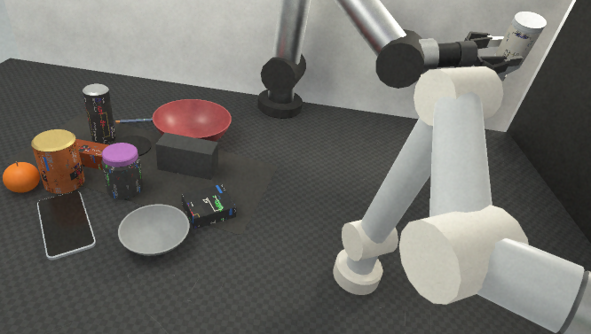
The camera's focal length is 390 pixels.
the can seen at 99,113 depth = 85 cm
pixel 101,269 distance from viewpoint = 63 cm
distance camera to pixel 355,212 = 84 cm
the phone seen at 65,225 depth (from camera) = 68 cm
the bottle seen at 520,38 distance to camera = 85 cm
the bowl seen at 193,119 observed depth = 101 cm
